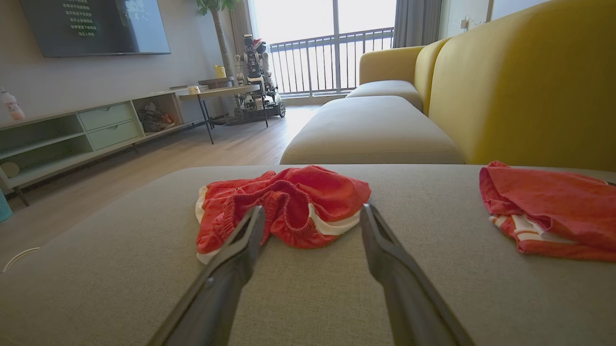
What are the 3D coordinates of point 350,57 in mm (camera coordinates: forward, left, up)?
(3765, -664, 2157)

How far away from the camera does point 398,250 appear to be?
79 mm

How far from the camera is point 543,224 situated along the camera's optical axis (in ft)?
0.806

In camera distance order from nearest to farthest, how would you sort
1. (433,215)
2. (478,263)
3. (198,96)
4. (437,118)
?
(478,263) → (433,215) → (437,118) → (198,96)

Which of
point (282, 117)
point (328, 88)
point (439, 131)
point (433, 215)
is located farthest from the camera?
point (328, 88)

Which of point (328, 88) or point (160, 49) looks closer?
point (160, 49)

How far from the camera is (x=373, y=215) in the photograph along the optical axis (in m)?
0.097

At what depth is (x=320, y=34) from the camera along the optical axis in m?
3.743

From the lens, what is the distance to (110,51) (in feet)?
6.797

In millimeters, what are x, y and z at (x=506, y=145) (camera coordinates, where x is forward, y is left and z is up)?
(587, -501, 119)

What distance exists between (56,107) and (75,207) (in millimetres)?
1067

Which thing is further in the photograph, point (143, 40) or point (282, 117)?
point (282, 117)

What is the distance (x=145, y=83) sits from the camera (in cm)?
249.4

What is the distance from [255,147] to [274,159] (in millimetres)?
416

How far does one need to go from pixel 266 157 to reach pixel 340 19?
305.4cm

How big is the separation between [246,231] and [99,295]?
311mm

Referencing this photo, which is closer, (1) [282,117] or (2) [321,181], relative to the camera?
(2) [321,181]

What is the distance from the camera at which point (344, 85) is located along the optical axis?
3.969m

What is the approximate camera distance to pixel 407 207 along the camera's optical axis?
33.6 cm

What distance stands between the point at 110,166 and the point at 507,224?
8.608ft

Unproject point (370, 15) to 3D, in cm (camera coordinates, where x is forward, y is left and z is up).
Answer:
(342.0, -90.7, 261.1)

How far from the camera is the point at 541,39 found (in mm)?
473

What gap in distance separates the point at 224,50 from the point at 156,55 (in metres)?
1.033
